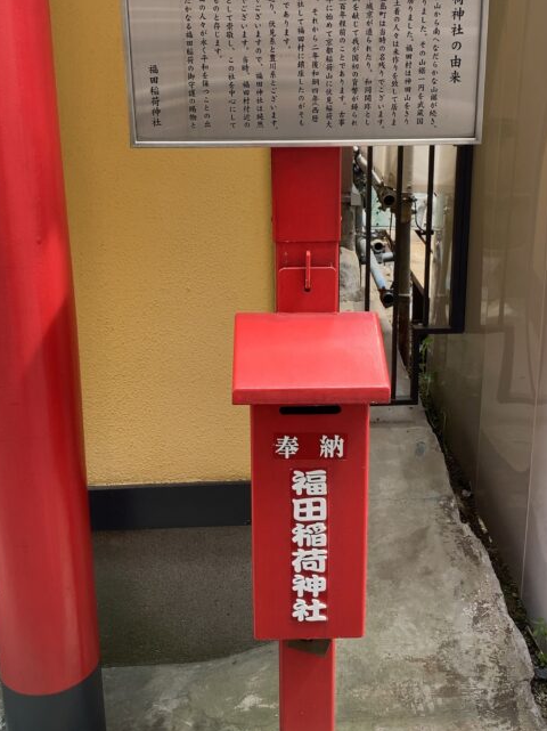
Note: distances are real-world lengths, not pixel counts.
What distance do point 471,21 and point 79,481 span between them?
1.84m

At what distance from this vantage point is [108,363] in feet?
11.1

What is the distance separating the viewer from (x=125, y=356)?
3367 mm

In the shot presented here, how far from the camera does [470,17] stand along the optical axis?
2255 mm

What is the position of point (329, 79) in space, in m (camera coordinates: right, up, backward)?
(0.15, 0.76, -2.30)

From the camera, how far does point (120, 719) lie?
11.3 ft

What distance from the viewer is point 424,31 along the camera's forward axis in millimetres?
2266

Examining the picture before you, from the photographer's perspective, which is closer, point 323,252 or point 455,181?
point 323,252

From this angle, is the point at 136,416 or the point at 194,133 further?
the point at 136,416

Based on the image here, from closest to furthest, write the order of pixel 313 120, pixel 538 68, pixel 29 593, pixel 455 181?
1. pixel 313 120
2. pixel 29 593
3. pixel 538 68
4. pixel 455 181

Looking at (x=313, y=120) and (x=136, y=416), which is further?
(x=136, y=416)

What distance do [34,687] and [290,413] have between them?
52.5 inches

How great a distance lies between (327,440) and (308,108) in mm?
904

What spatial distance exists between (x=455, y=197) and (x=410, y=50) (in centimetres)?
233

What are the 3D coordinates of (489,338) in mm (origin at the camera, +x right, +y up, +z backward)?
(1054, 135, -4282)

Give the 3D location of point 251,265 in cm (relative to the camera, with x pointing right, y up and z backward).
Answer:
(-8, 37, -327)

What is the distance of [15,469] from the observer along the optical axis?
8.97 feet

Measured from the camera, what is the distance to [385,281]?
6.65 metres

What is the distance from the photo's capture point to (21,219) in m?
2.54

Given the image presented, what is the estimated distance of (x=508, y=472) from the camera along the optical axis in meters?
4.05

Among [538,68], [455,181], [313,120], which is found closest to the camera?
[313,120]

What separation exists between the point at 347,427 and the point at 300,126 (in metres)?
0.83

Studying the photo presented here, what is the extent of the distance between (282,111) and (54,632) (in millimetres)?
1798
